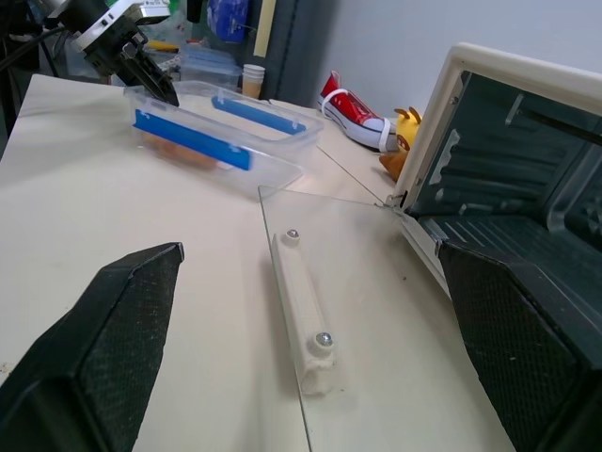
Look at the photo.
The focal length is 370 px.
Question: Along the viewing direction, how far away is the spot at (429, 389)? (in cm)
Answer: Approximately 23.1cm.

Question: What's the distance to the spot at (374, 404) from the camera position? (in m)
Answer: Approximately 0.214m.

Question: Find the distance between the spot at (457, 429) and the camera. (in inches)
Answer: Approximately 8.3in.

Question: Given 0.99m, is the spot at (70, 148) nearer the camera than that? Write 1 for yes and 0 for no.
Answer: 1

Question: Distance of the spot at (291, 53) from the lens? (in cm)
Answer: Approximately 113.4cm.

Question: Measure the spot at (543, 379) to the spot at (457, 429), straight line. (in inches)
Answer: Approximately 7.1in.

